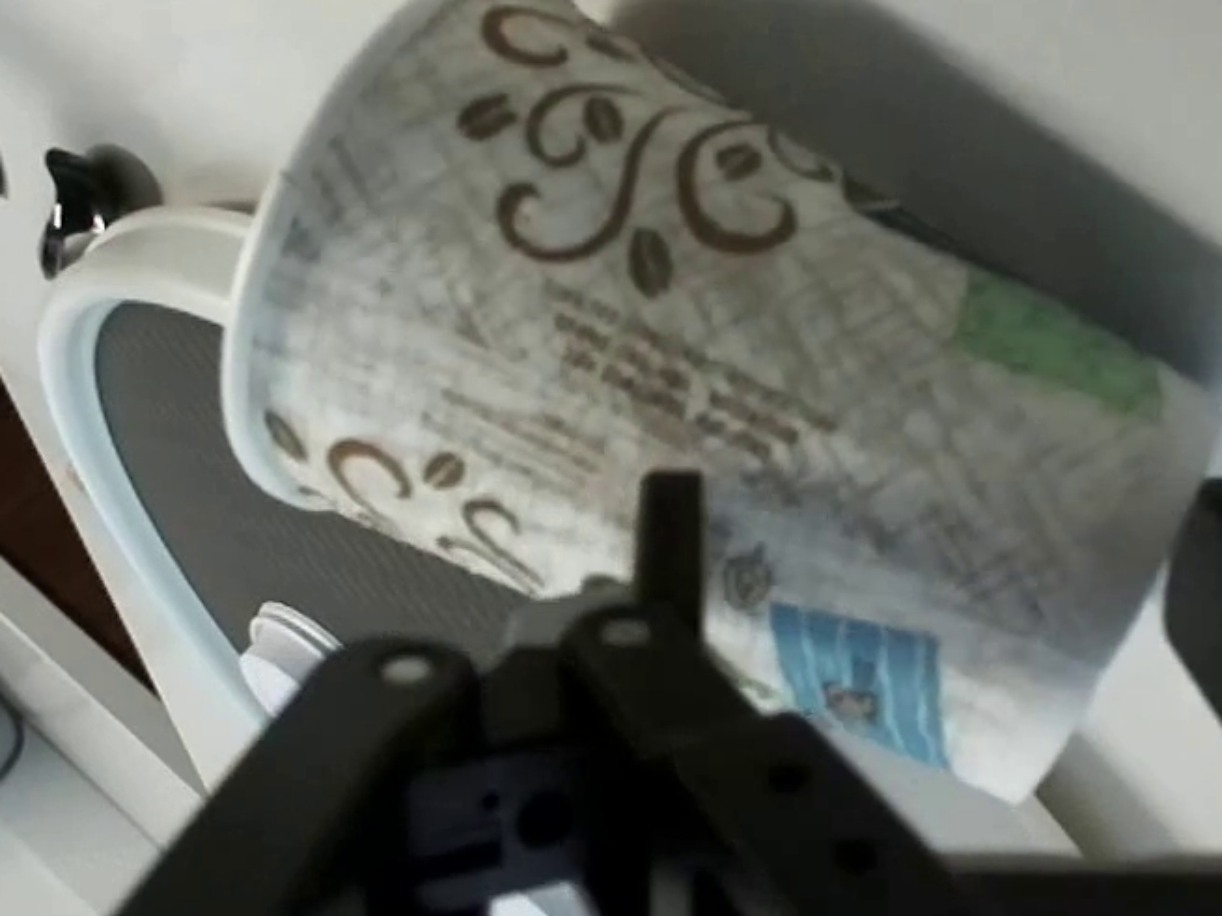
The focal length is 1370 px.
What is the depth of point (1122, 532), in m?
0.149
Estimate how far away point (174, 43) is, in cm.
32.0
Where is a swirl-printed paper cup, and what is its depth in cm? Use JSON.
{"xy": [575, 288], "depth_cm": 15.7}
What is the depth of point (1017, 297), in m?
0.162
